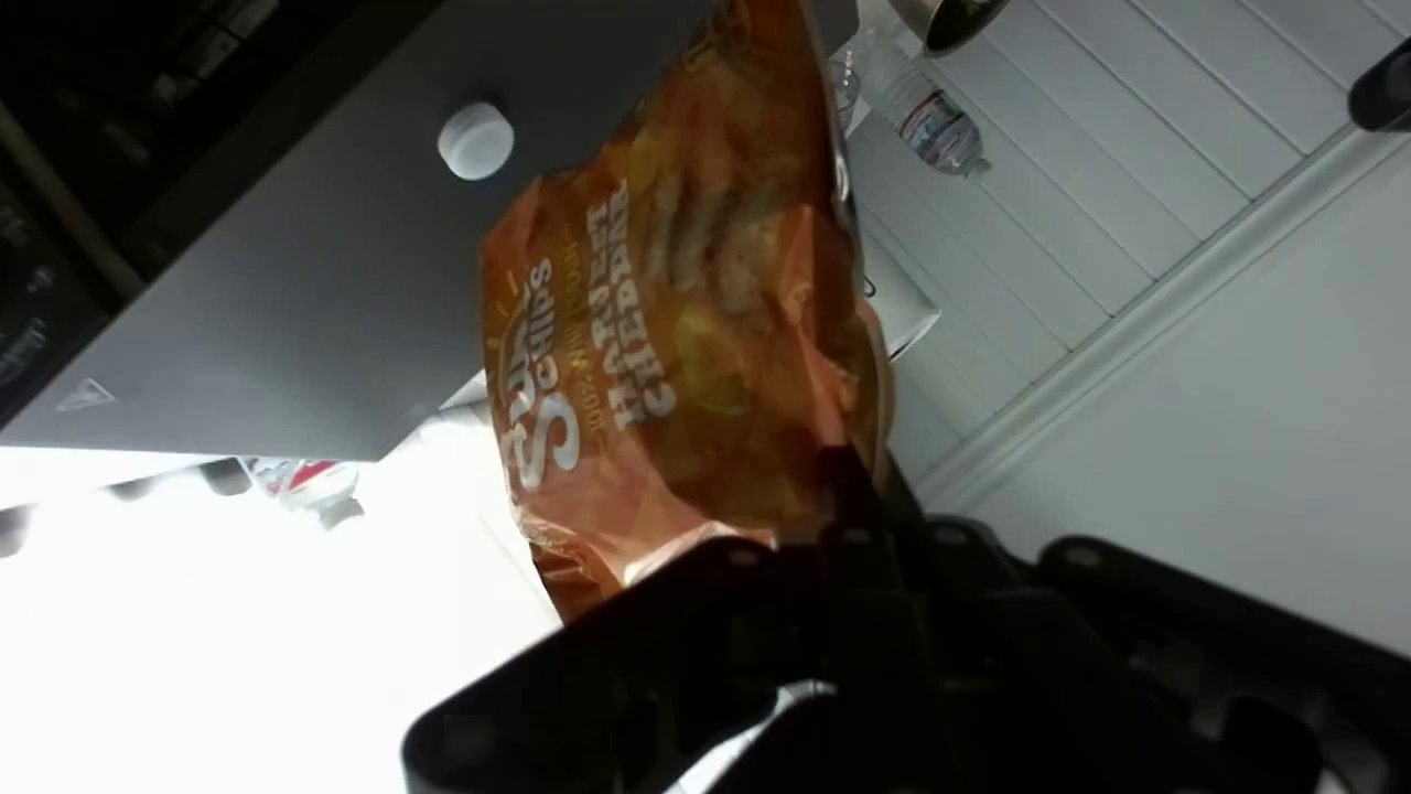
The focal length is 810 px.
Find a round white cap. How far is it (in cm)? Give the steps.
Location: (477, 133)
Edge pixels: (449, 168), (501, 116)
Size in pixels = sqrt((501 - 449)^2 + (168 - 116)^2) = 74 px
Actual size: about 2.6 cm
Depth = focal length * actual size / size in pixels = 810 * 2.6 / 74 = 28.5 cm
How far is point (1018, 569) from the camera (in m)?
0.123
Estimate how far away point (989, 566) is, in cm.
11.9
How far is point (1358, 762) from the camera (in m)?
0.089
